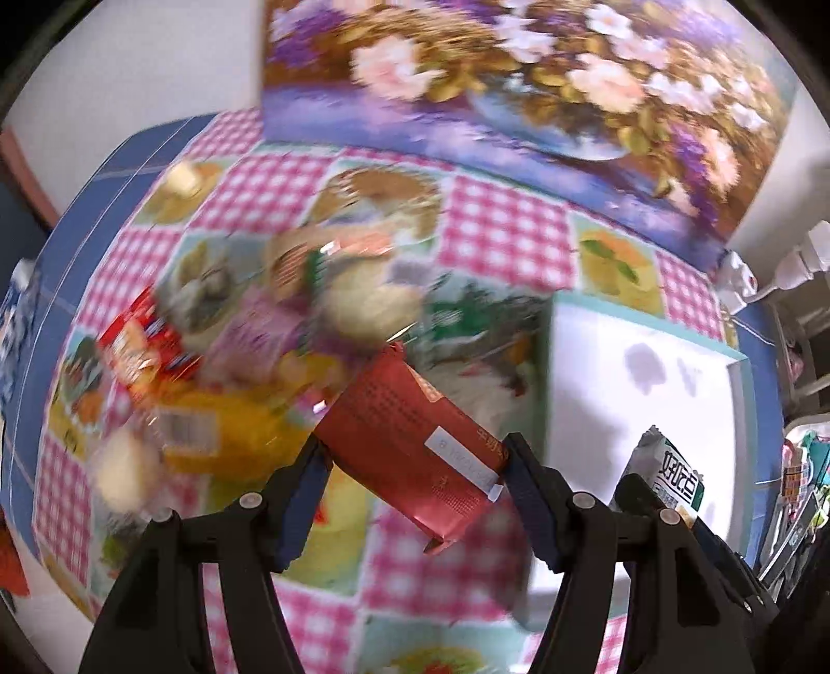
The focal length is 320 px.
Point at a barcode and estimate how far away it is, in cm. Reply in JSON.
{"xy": [191, 429], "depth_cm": 13.5}
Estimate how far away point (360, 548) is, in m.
0.168
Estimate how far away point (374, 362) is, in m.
0.106
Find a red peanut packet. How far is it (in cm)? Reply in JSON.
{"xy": [393, 431], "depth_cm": 10.1}
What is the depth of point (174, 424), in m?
0.134
